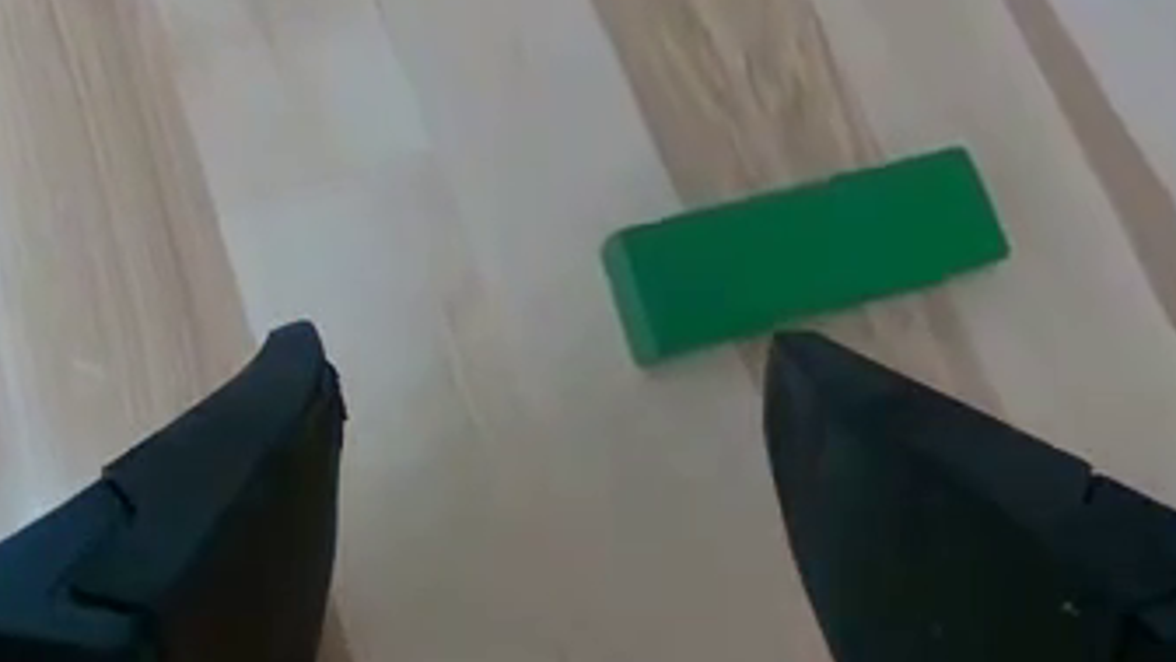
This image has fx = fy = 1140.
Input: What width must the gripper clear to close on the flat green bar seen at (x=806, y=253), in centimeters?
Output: Maybe 2.4 centimeters.
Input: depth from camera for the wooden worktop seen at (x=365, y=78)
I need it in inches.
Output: Roughly 9.0 inches.
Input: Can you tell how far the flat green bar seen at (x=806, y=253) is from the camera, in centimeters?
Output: Approximately 21.2 centimeters.
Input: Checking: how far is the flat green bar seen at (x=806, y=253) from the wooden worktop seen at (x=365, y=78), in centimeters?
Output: The distance is about 9.2 centimeters.
